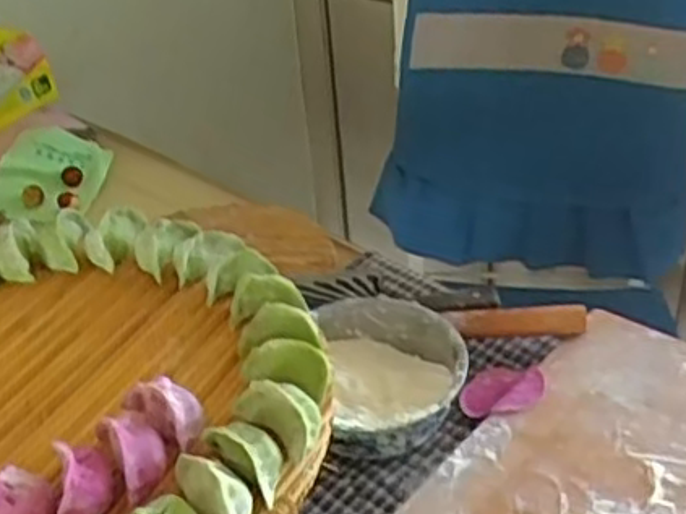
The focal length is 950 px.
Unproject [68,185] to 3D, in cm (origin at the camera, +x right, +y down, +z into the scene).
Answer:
(-33.7, -8.8, 115.7)

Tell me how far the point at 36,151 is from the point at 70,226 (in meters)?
0.482

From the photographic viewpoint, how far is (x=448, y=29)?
1.309 metres

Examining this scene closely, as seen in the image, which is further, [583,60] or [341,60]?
[341,60]

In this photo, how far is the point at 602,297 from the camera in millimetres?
1400

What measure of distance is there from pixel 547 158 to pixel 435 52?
21.3 centimetres

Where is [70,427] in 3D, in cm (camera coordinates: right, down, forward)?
(-18.1, 11.3, 62.1)

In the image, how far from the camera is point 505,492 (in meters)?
0.739

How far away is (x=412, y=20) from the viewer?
131.1cm

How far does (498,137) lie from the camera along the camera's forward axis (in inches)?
52.36

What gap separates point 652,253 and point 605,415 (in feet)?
2.168

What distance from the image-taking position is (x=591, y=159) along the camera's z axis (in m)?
1.327

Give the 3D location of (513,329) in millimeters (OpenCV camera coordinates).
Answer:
(155, 67, 877)

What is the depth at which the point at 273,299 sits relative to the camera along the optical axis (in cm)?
67.0

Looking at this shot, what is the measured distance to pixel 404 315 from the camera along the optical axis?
0.859 metres

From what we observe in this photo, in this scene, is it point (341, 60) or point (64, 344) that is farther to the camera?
point (341, 60)

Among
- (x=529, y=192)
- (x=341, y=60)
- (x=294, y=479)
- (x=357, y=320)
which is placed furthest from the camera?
(x=341, y=60)

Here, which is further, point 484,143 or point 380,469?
point 484,143

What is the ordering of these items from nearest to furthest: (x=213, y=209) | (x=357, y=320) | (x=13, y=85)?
(x=357, y=320)
(x=213, y=209)
(x=13, y=85)

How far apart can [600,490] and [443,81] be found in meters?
0.735

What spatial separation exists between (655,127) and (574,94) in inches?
4.54

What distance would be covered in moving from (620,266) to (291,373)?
36.15 inches

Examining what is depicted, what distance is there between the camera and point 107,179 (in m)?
1.168
